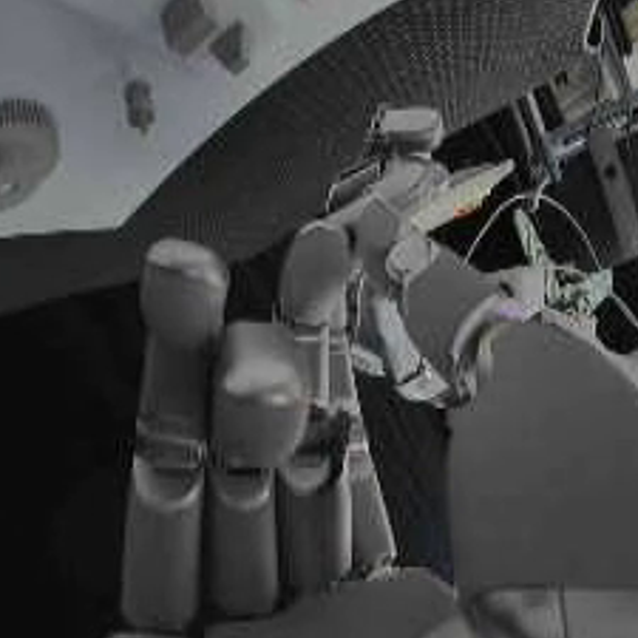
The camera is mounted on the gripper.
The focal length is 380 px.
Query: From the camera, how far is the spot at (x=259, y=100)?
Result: From where the picture was taken, the spot at (x=259, y=100) is about 0.274 m away.
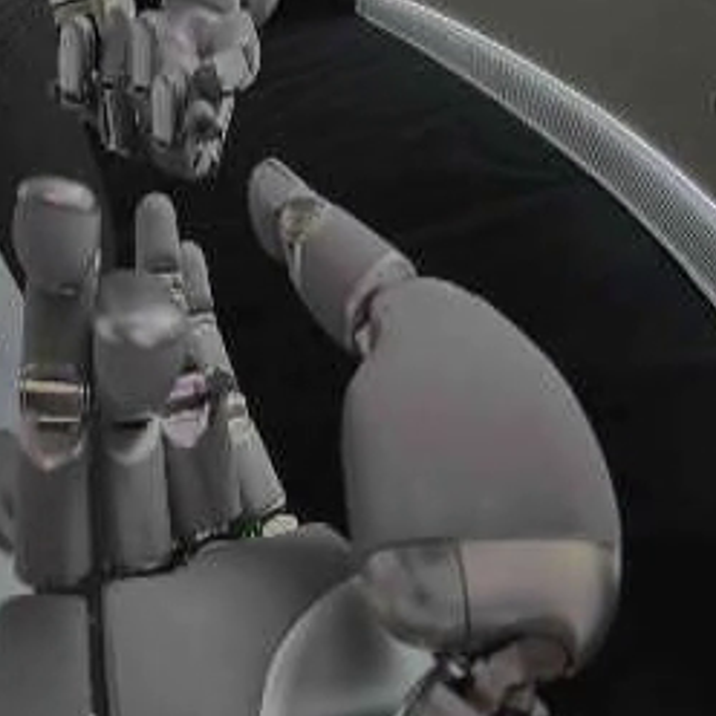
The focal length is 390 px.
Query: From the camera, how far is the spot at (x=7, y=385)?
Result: From where the picture was taken, the spot at (x=7, y=385) is about 0.201 m away.
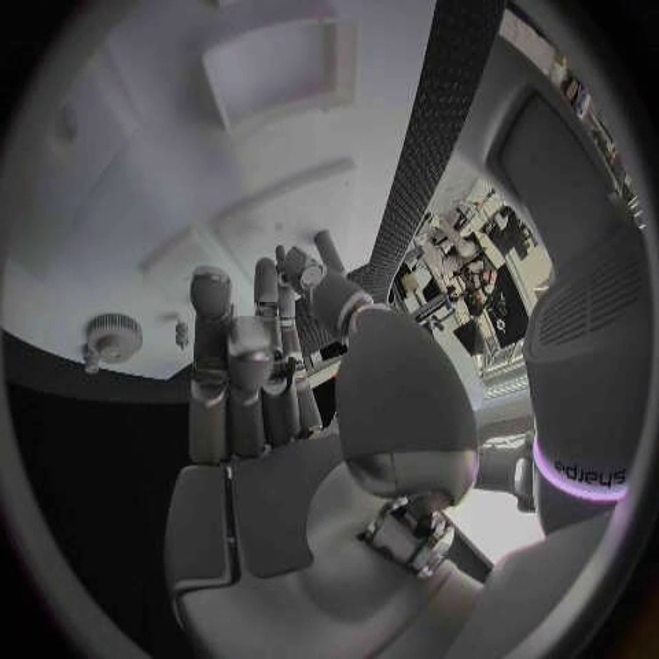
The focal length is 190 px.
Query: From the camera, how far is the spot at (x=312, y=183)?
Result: From where the picture was taken, the spot at (x=312, y=183) is about 0.118 m away.
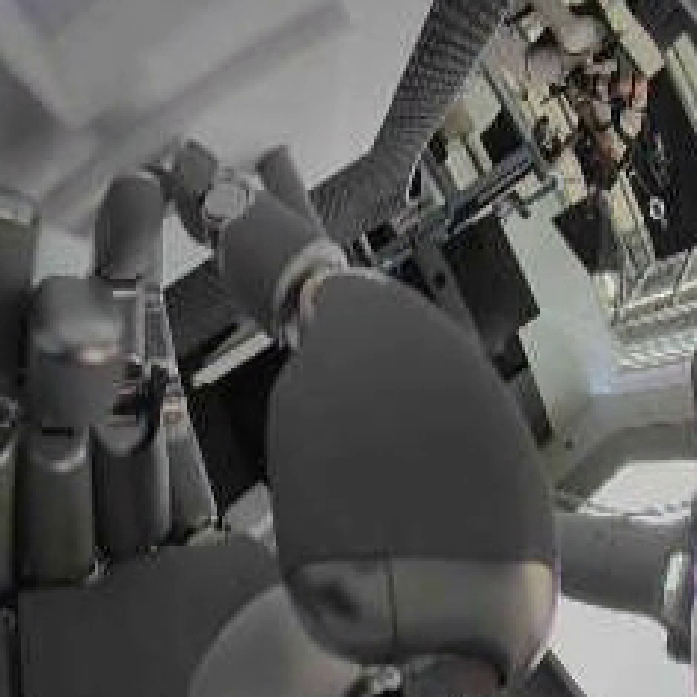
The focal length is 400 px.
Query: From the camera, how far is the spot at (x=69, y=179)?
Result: From where the picture was taken, the spot at (x=69, y=179) is about 0.095 m away.
